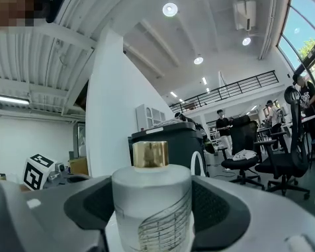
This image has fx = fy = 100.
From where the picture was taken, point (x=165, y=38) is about 3.6 meters away.
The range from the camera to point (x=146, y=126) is 1.9 meters.
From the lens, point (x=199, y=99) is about 5.7 meters away.
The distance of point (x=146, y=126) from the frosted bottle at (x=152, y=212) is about 1.8 meters.
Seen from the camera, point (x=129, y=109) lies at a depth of 1.9 meters.
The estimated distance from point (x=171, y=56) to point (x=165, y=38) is 1.0 meters.
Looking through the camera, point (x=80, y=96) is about 1.9 meters away.
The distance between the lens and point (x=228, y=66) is 4.0 meters.
